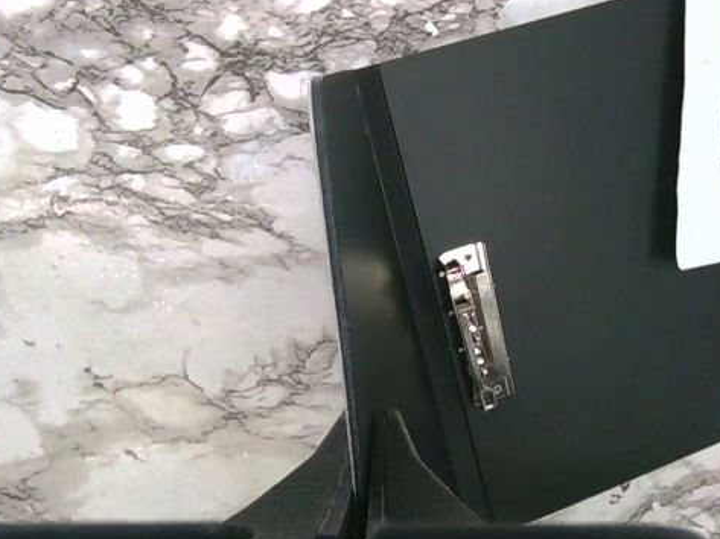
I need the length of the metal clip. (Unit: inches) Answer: Roughly 4 inches.
